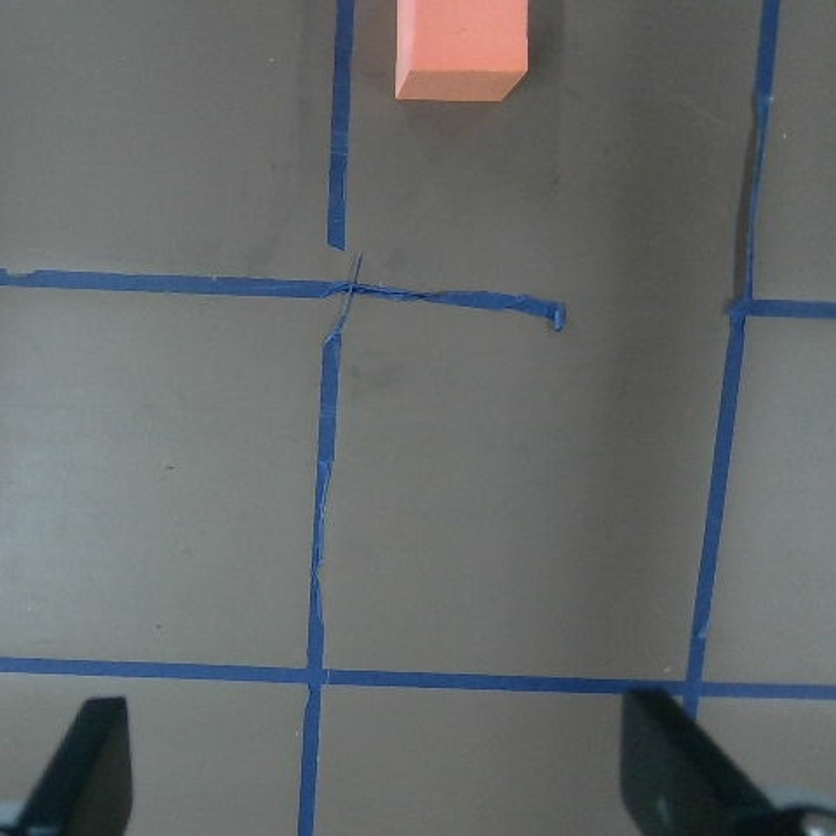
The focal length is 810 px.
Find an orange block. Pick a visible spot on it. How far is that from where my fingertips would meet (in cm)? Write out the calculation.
Where the fingertips would meet: pixel (370, 711), depth ≈ 16.0 cm
Orange block: pixel (458, 46), depth ≈ 39.4 cm
Ahead = object depth − fingertip depth = 39.4 − 16.0 = 23.4 cm
Right of the fingertips ≈ 6.1 cm
Down from the fingertips ≈ -24.1 cm
Total distance = √(ahead² + right² + down²) = √(23.4² + 6.1² + (-24.1)²) = 34.1 cm
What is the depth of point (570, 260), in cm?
46.6
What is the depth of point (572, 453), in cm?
48.4
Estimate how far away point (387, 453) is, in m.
0.483
